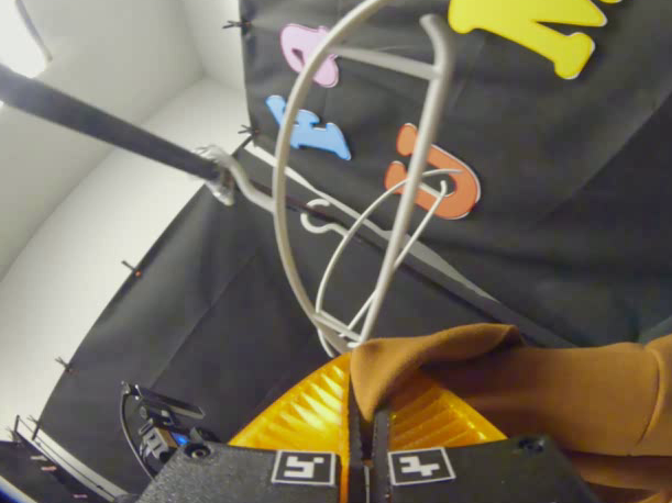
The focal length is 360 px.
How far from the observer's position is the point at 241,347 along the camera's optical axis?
1.464m

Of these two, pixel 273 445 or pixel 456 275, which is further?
pixel 456 275

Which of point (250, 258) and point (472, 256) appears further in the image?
point (250, 258)

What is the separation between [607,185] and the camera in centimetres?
59.2

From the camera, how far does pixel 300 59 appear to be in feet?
2.736

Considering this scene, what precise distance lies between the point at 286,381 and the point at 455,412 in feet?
4.784

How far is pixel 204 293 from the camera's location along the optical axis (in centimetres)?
143.5

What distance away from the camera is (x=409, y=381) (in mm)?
123

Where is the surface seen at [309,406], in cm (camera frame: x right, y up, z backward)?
(-1.0, -6.0, -10.9)

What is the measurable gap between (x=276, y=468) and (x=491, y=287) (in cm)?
114.1

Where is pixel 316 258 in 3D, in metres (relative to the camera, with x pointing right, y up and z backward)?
(-0.069, -0.029, -1.227)

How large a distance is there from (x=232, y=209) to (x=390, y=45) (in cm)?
97.2

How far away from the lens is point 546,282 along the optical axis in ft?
3.076

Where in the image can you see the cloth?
[647, 401]

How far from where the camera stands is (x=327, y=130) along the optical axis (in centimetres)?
101.0

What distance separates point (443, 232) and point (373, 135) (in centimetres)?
40.6

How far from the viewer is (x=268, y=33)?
32.26 inches

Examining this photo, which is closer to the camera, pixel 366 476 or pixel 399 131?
pixel 366 476
